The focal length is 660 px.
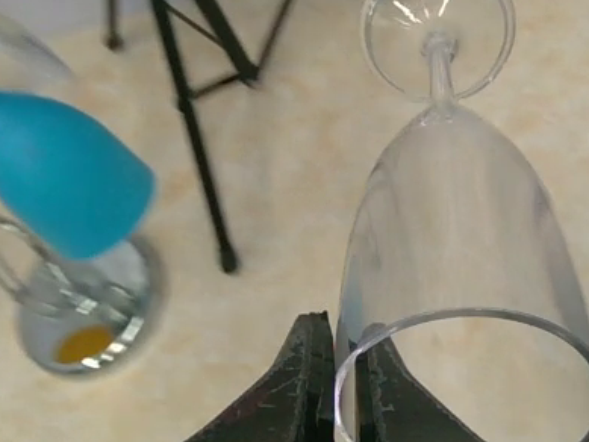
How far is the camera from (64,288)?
611 millimetres

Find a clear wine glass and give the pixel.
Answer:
(462,233)

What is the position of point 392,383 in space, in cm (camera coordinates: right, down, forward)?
(1.5, 2.5, 10.0)

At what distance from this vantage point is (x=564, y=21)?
62.1 centimetres

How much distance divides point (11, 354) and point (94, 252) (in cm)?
27.5

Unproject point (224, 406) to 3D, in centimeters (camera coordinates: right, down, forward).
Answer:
(-5.8, 15.8, 56.2)

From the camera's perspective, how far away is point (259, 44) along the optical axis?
72.7 cm

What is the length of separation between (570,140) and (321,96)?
24.7 centimetres

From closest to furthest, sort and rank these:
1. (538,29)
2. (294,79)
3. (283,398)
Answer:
1. (283,398)
2. (538,29)
3. (294,79)

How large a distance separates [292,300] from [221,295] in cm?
6.9

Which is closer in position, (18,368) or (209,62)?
(18,368)

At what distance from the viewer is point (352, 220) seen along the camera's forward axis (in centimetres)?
60.0

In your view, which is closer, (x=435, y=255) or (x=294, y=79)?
(x=435, y=255)

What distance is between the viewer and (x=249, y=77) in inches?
26.49

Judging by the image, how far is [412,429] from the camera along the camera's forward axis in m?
0.082

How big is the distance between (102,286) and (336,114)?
0.278 metres

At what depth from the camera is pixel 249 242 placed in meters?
0.623

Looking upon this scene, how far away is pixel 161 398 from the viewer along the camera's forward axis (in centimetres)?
58.3
